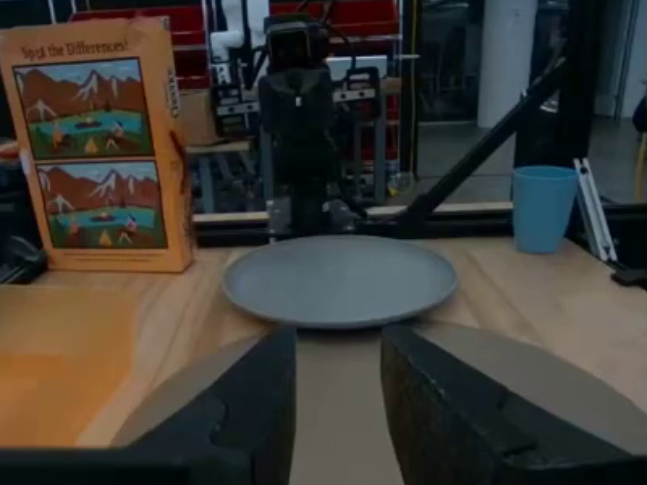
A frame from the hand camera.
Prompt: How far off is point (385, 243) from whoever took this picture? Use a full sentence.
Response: Point (385, 243) is at a depth of 710 mm.

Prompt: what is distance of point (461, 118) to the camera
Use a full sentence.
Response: Measured from the camera, point (461, 118) is 5203 mm away.

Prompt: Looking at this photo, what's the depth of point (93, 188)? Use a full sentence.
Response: In this image, the depth of point (93, 188) is roughly 640 mm.

